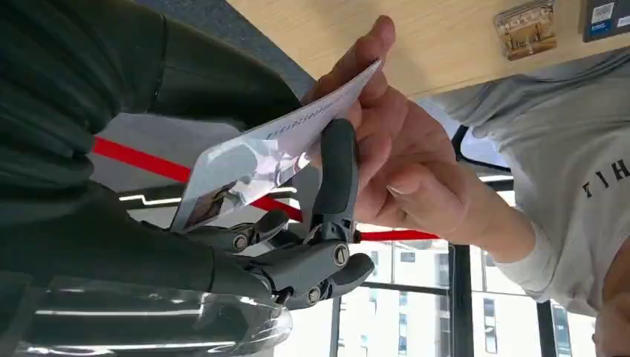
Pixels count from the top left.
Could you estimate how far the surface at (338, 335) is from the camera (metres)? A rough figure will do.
3.7
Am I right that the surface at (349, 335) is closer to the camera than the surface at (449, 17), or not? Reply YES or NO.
NO
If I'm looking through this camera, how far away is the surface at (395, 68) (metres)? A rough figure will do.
0.5
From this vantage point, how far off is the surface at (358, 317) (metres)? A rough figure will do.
3.7
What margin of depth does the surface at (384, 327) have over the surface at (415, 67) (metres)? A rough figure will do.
3.0
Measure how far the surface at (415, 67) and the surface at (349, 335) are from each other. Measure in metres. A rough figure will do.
3.7
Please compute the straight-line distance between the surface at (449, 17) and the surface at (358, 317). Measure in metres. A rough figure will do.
3.8
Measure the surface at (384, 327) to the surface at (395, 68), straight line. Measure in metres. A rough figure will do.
3.6
